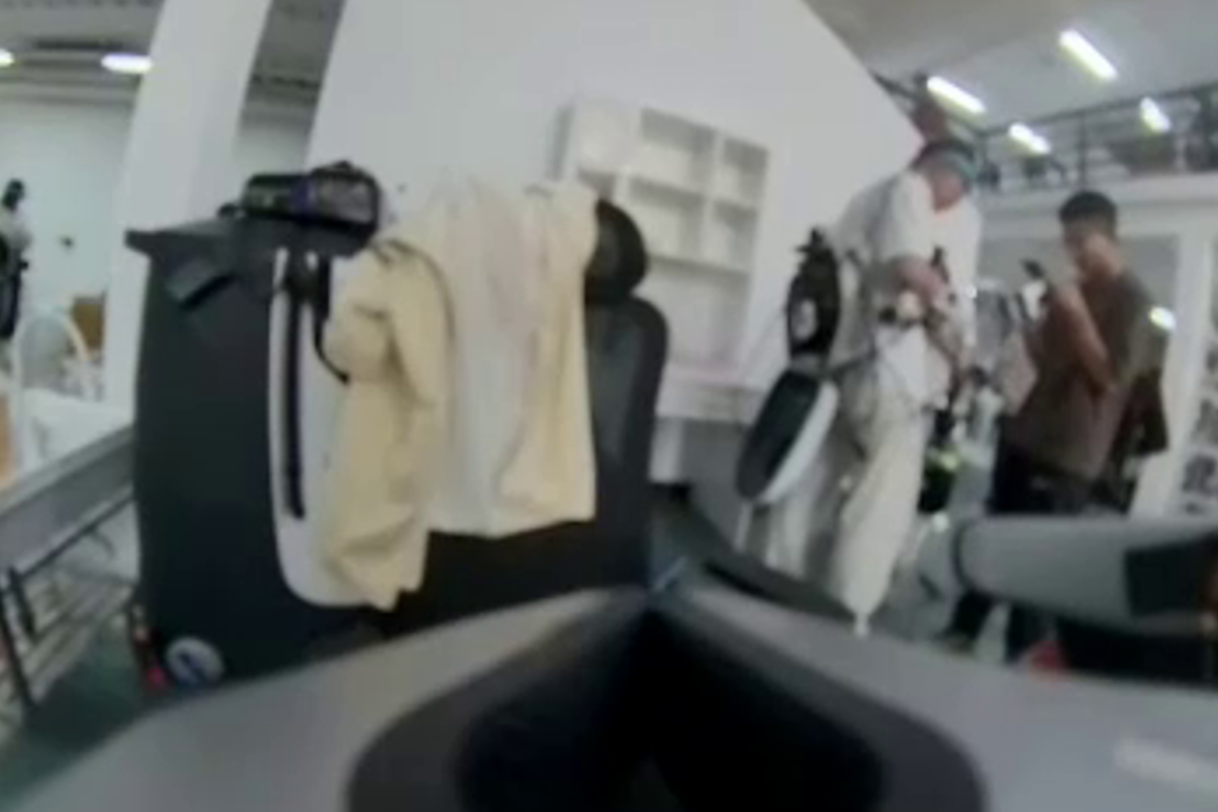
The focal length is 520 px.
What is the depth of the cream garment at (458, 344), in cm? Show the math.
Actual size: about 44.3 cm
Edge pixels: (458, 183), (458, 530)
Size in the image = 530 - 183 = 347 px
Distance from the camera = focal length * actual size / size in the image = 520 * 44.3 / 347 = 66.4 cm
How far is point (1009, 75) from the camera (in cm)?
601.9
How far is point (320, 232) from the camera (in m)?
0.987
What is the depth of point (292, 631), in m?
0.959
